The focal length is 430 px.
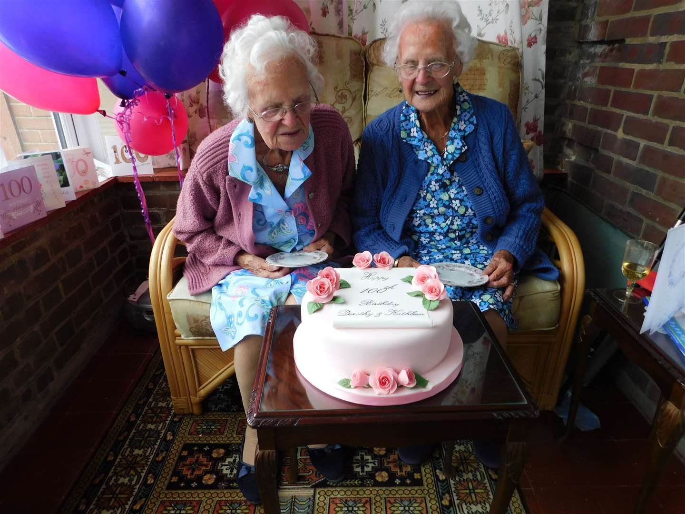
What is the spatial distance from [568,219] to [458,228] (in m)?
0.92

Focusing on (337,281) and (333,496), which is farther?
(333,496)

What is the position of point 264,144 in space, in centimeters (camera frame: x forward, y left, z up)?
(146, 26, 38)

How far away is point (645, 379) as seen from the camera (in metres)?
1.62

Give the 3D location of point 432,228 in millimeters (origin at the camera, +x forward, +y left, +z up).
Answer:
(1588, -333, 106)

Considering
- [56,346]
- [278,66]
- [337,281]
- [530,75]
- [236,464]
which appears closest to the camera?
[337,281]

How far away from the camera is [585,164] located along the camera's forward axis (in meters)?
2.02

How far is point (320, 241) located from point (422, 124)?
562 millimetres

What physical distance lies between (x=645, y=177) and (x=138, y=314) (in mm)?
2270

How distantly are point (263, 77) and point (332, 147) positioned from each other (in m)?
0.39

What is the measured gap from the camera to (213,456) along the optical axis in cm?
149

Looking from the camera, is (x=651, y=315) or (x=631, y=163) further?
(x=631, y=163)

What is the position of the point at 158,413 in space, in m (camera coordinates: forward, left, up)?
(1.68, 0.72, -0.61)

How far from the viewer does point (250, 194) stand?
1430mm

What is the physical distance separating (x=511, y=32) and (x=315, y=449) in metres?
1.96

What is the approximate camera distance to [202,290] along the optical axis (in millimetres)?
1453

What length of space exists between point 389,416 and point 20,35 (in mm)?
1336

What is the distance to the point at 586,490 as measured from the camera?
135cm

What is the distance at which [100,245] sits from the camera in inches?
82.1

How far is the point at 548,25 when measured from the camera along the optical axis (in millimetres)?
2121

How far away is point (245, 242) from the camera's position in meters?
1.50

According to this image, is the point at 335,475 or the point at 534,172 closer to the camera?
the point at 335,475

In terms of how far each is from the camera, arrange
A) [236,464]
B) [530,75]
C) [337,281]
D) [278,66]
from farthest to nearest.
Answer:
[530,75] > [236,464] > [278,66] > [337,281]
